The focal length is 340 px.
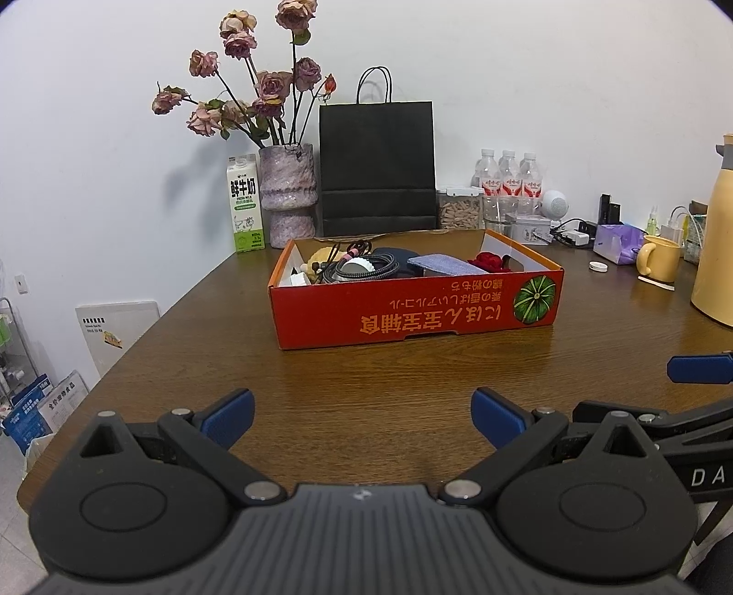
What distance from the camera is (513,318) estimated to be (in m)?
0.36

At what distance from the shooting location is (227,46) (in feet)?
1.50

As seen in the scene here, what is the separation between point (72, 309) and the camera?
964 millimetres

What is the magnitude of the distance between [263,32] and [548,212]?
2.941 feet

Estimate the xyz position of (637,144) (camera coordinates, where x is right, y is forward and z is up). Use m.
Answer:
(0.872, 0.738, 0.519)

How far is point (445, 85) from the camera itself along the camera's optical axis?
28.36 inches

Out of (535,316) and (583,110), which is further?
(583,110)

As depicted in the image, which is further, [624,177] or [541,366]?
[624,177]

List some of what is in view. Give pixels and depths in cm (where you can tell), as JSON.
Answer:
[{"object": "red cardboard box", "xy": [412, 311], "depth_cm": 34.7}, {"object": "tabletop", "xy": [367, 375], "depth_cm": 31.2}, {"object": "coiled braided cable", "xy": [362, 270]}]

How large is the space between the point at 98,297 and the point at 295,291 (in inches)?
42.48

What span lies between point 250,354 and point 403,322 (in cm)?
16.8

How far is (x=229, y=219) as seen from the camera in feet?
2.83

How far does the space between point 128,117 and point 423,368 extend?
3.483ft

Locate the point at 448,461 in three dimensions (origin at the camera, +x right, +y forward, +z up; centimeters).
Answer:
(5.8, 21.3, -10.6)

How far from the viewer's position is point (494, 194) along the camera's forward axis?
2.518ft

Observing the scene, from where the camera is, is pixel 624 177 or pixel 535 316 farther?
pixel 624 177

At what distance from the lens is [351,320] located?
34.5 cm

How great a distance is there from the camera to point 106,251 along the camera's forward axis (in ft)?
2.90
